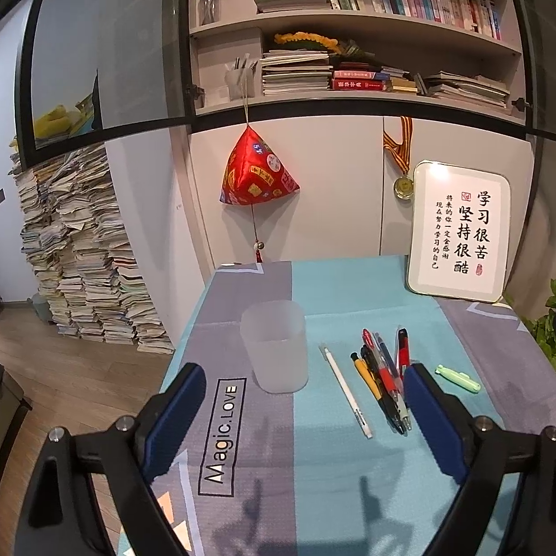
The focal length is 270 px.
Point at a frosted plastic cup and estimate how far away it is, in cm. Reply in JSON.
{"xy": [273, 345], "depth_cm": 27.1}
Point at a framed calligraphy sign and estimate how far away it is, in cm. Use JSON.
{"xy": [459, 232], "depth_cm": 42.8}
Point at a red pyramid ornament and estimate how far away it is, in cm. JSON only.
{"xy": [256, 172], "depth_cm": 55.7}
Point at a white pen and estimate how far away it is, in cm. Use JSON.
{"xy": [347, 393], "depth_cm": 31.5}
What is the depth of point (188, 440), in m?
0.264
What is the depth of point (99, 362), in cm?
101.4
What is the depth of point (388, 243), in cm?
79.5
